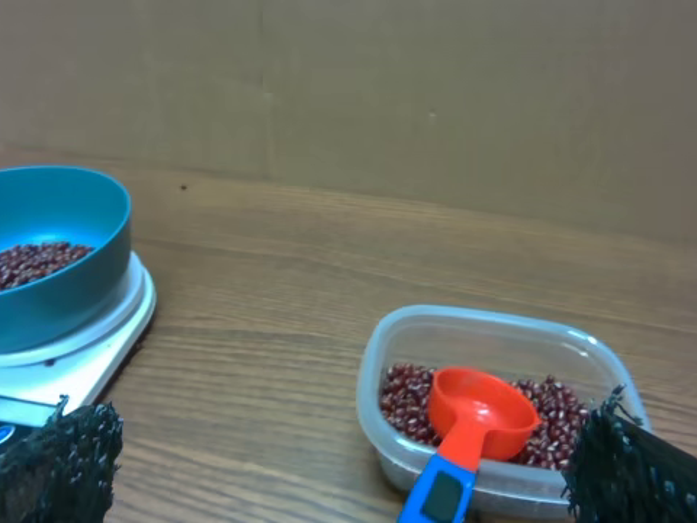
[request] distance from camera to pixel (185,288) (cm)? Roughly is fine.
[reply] 43 cm
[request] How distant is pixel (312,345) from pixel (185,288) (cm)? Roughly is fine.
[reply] 14 cm
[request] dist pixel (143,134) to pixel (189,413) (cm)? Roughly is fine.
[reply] 42 cm
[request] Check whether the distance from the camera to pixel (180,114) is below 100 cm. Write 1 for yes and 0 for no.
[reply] 1
